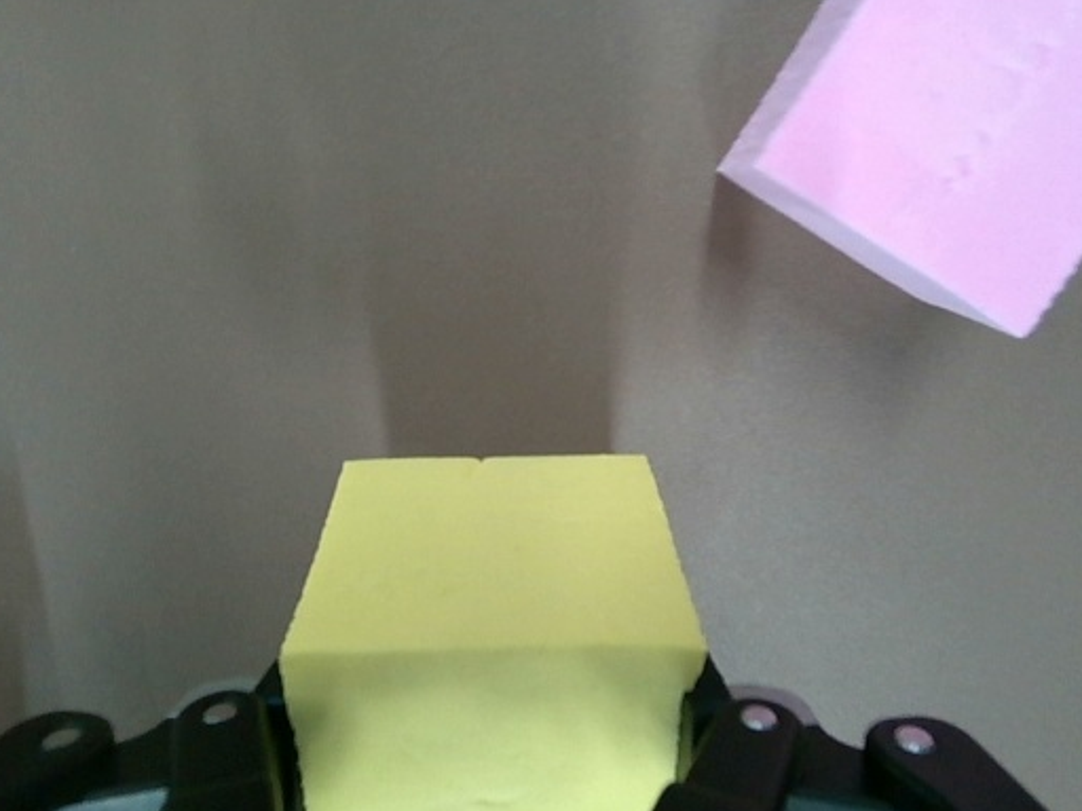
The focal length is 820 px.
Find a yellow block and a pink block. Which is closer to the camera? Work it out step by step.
Yellow block: pixel (493, 653), depth: about 11.1 cm
Pink block: pixel (977, 100), depth: about 15.1 cm
Compare the depths: 11.1 < 15.1
Closer: yellow block
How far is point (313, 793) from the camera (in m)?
0.117
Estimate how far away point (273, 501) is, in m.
0.243
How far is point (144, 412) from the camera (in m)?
0.241
